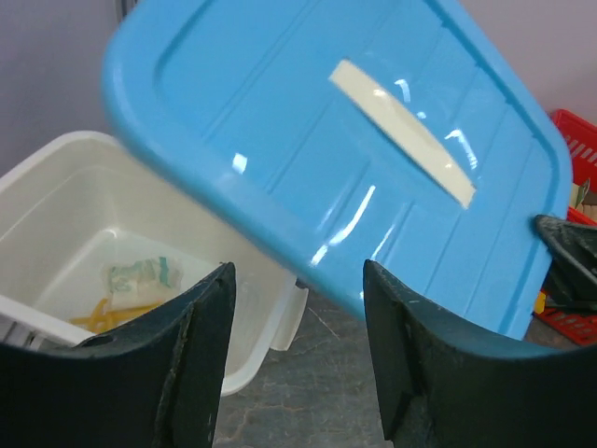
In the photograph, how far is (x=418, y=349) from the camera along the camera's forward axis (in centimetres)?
8.0

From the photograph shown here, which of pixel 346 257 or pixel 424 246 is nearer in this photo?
pixel 346 257

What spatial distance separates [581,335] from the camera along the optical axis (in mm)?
665

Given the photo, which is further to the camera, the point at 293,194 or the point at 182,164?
the point at 293,194

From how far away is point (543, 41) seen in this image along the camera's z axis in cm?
62.9

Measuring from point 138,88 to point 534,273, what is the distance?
0.981 ft

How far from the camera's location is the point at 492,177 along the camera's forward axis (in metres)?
0.281

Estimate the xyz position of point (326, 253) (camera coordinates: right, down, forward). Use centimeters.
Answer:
(1.2, 1.5, 19.5)

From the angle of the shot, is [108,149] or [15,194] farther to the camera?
[108,149]

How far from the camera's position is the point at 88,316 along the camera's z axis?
0.496 metres

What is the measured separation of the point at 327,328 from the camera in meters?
0.578

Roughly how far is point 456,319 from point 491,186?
0.733 feet

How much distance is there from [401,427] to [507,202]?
245 mm

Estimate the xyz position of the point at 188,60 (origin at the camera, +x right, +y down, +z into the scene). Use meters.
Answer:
(-0.059, -0.084, 0.185)

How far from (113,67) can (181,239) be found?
421 millimetres

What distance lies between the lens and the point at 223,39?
0.643ft

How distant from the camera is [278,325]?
374mm

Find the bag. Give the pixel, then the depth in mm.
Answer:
(141, 274), 547 mm
